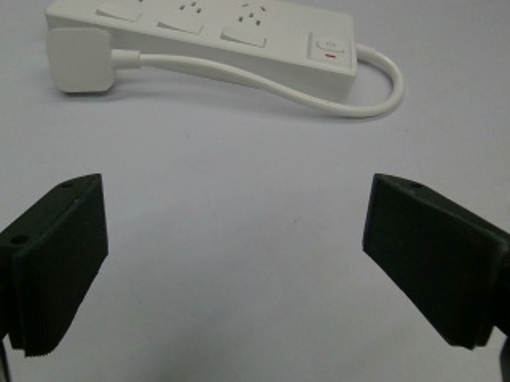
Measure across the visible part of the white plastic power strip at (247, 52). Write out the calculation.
Physical span ≈ 23.6 cm
Opposite edges: (49, 35), (394, 65)
Span in the image = √((394 - 49)² + (65 - 35)²) = 346 px
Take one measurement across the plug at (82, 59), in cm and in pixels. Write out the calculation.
Physical span ≈ 5.3 cm
Opposite edges: (48, 59), (139, 59)
Span in the image = 139 - 48 = 91 px
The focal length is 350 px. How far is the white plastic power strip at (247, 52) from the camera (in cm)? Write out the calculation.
Distance = focal length × physical span / span in the image = 350 × 23.6 / 346 = 23.9 cm
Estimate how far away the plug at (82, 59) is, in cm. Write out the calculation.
Distance = focal length × physical span / span in the image = 350 × 5.3 / 91 = 20.4 cm
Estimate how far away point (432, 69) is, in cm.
27.2
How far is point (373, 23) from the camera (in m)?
0.31
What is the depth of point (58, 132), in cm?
19.7
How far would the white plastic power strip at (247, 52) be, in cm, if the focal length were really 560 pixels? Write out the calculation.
Distance = focal length × physical span / span in the image = 560 × 23.6 / 346 = 38.2 cm
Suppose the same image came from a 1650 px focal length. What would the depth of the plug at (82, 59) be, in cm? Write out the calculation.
Distance = focal length × physical span / span in the image = 1650 × 5.3 / 91 = 96.1 cm
